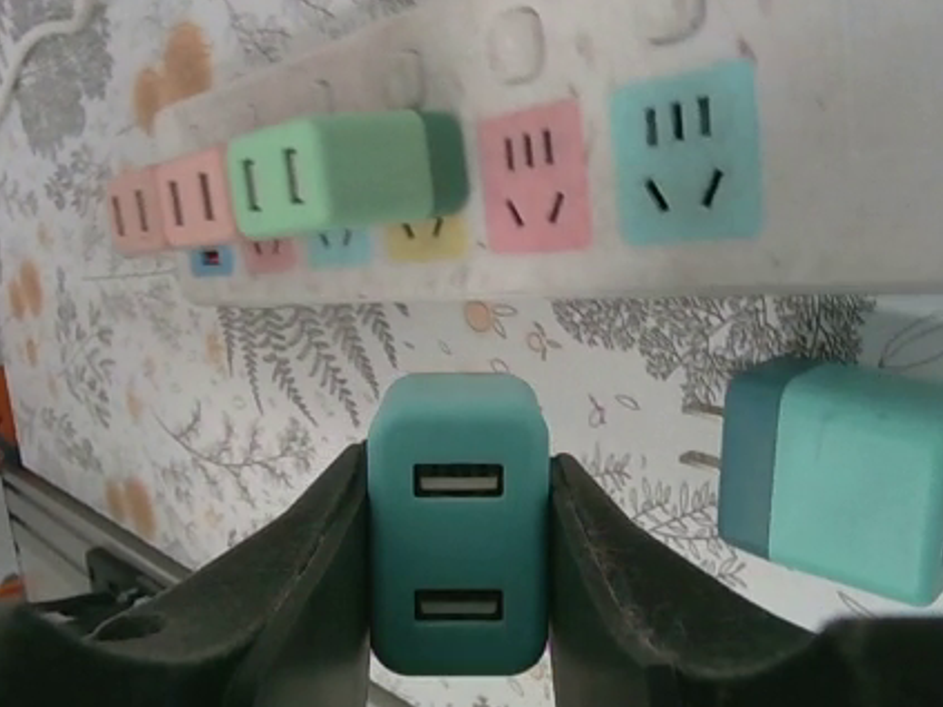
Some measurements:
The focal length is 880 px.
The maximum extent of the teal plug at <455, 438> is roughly 4.4cm.
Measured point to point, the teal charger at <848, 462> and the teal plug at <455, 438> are 8.7cm apart.
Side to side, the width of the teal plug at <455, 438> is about 2.1cm.
